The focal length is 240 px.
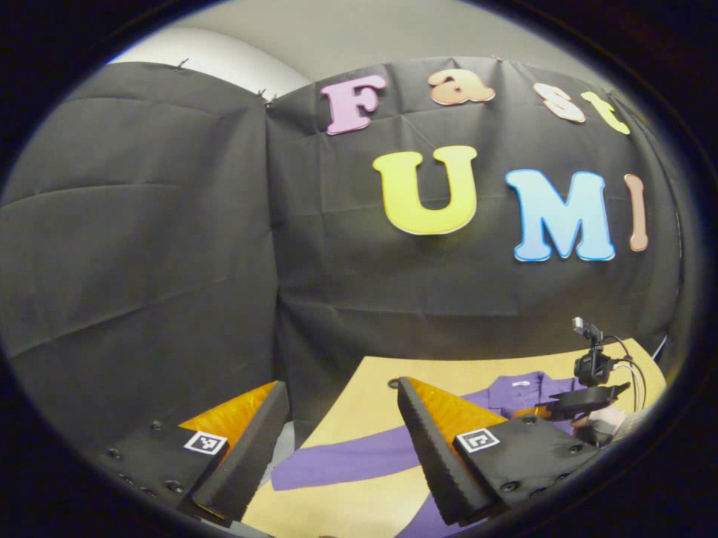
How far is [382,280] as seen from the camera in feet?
2.830

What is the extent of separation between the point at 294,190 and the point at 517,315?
3.443 ft

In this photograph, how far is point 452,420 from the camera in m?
0.085

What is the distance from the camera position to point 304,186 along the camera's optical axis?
94.8 centimetres

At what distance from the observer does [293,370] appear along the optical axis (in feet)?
3.620

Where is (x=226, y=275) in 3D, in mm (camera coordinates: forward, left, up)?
(803, 500, -25)

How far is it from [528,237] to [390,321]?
601 mm

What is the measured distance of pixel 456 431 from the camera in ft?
0.245

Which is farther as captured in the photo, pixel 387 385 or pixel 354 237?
pixel 354 237

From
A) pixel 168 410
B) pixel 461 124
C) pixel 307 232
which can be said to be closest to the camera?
pixel 168 410

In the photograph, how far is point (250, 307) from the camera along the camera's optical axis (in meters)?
0.905

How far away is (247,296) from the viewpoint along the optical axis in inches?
35.40

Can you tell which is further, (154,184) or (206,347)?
(206,347)

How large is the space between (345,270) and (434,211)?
16.41 inches

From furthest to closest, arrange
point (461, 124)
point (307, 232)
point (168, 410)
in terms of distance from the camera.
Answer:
point (307, 232) → point (461, 124) → point (168, 410)

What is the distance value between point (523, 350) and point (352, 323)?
69.6 cm

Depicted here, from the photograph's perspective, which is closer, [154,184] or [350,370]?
[154,184]

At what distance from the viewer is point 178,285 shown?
608mm

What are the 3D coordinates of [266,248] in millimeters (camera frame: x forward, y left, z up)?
(1014, 414, 107)

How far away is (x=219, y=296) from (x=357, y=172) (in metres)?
0.748

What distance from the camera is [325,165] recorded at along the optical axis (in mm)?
901

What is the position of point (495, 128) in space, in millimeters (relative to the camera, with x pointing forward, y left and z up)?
(614, -504, 575)

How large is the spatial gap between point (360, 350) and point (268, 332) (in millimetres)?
428
